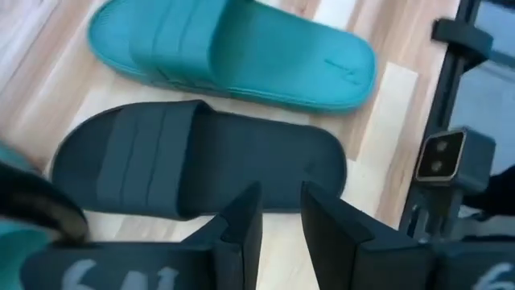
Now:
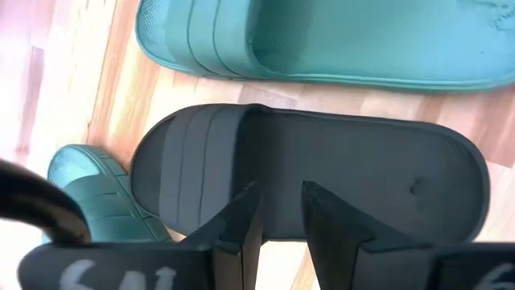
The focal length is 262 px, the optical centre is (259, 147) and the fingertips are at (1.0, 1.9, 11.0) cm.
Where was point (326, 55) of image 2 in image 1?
[249, 78]
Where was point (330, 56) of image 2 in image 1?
[252, 79]
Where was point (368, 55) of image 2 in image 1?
[276, 81]
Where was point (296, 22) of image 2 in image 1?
[233, 54]
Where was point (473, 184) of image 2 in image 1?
[339, 166]
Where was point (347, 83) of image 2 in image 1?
[264, 97]
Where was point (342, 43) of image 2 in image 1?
[261, 72]
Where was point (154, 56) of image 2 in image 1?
[105, 57]
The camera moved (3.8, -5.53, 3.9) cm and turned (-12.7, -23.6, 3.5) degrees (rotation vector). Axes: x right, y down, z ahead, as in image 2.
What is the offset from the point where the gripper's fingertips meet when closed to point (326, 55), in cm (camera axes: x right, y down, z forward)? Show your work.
Same point in image 1: (249, 78)
Lens distortion: small
Corrected for the turn = (249, 78) rotated by (12.7, 23.6, -3.5) degrees = (359, -1)
Disparity in y = -1 - 55 = -56 px
Pixels from centre = -1 - 147 = -148 px
Depth = (focal length * move down - pixels from centre * move ahead) / disparity = (262 * (-5.53) - (-148) * 3.9) / (-56) = (-1448.86 - (-577.2)) / (-56) = -871.66 / (-56) = 15.6 cm
Right of the camera = (x - centre x) * depth / focal length = (326 - 259) * 15.6 / 262 = 4.0 cm
Down from the camera = (y - centre y) * depth / focal length = (55 - 147) * 15.6 / 262 = -5.5 cm
From the fingertips = (right, down, depth) - fingertips = (4.0, -5.5, 15.6) - (1.0, 1.9, 11.0) = (3.0, -7.4, 4.6) cm
Between the fingers? no
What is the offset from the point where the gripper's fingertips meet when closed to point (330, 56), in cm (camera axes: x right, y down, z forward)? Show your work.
Same point in image 1: (252, 79)
Lens distortion: small
Corrected for the turn = (252, 79) rotated by (12.7, 23.6, -3.5) degrees = (363, 0)
Disparity in y = 0 - 56 = -56 px
Pixels from centre = 0 - 147 = -147 px
Depth = (focal length * move down - pixels from centre * move ahead) / disparity = (262 * (-5.53) - (-147) * 3.9) / (-56) = (-1448.86 - (-573.3)) / (-56) = -875.56 / (-56) = 15.6 cm
Right of the camera = (x - centre x) * depth / focal length = (330 - 259) * 15.6 / 262 = 4.2 cm
Down from the camera = (y - centre y) * depth / focal length = (56 - 147) * 15.6 / 262 = -5.4 cm
From the fingertips = (right, down, depth) - fingertips = (4.2, -5.4, 15.6) - (1.0, 1.9, 11.0) = (3.2, -7.3, 4.6) cm
Between the fingers? no
